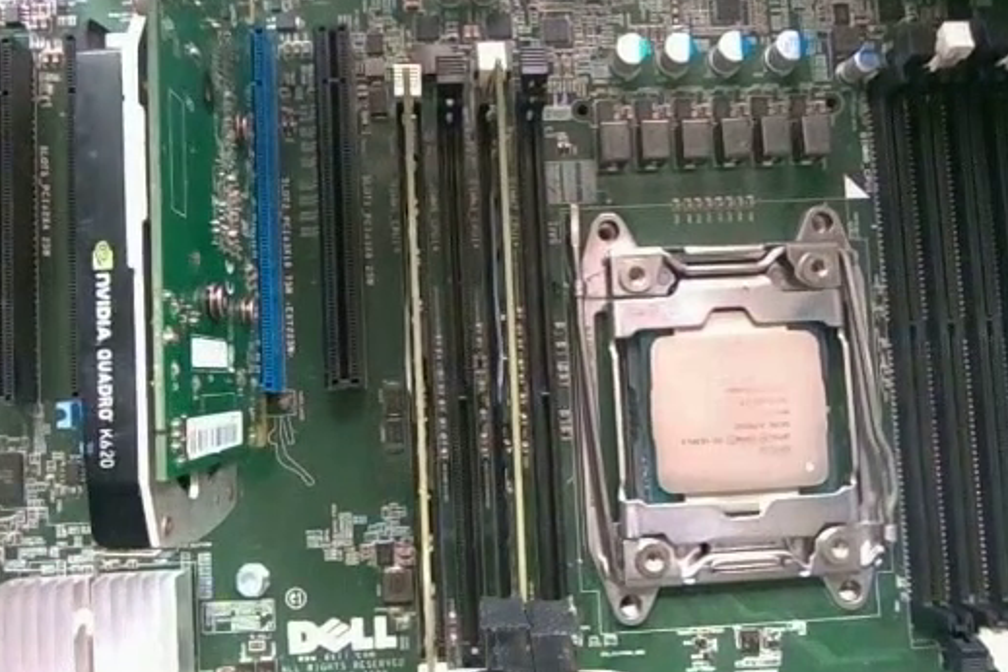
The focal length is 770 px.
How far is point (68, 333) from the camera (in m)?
0.189
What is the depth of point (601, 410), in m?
0.191
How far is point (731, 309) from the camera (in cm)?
19.1
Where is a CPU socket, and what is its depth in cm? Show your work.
Pixel: (737, 459)
Edge pixels: (721, 247), (745, 580)
Apparent span = √((745 - 721)² + (580 - 247)²) = 334 px
Real span ≈ 8.3 cm
Distance from the camera = focal length × real span / apparent span = 770 × 8.3 / 334 = 19.1 cm
